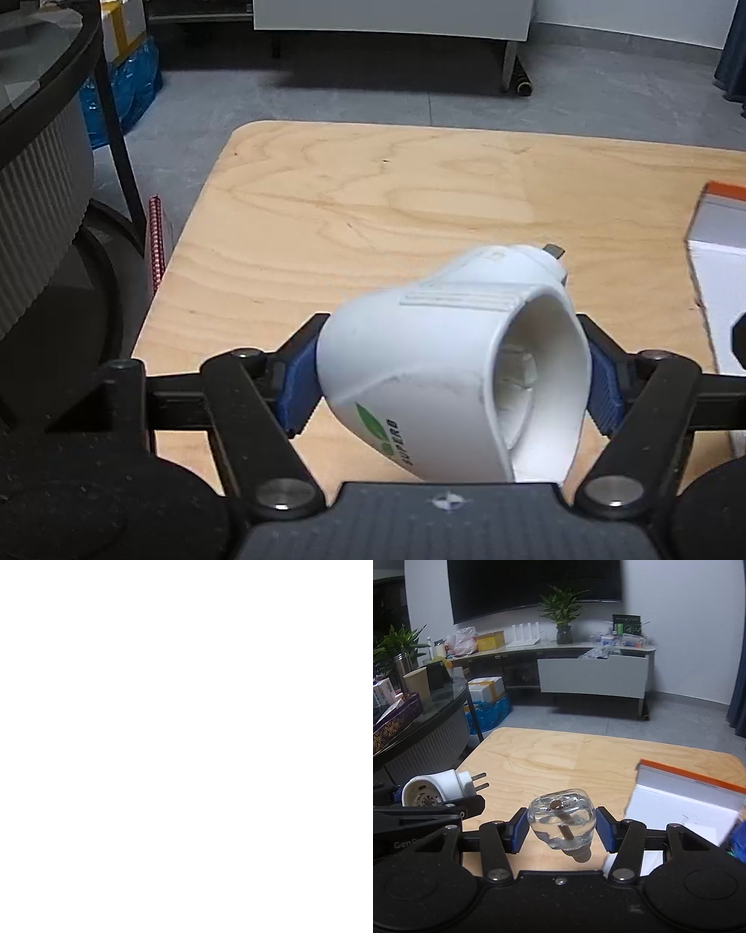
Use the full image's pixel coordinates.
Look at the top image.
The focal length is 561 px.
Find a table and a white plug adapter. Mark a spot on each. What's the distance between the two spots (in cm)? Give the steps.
Table: pixel (381, 198), depth ≈ 36.0 cm
White plug adapter: pixel (455, 374), depth ≈ 9.4 cm
Offset across the image ≈ 5.7 cm
Depth offset = 36.0 − 9.4 = 26.6 cm
Distance = √(offset across the image² + depth offset²) = √(5.7² + 26.6²) = 27.2 cm
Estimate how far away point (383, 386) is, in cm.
10.3
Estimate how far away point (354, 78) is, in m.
1.31
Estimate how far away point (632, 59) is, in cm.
163.9
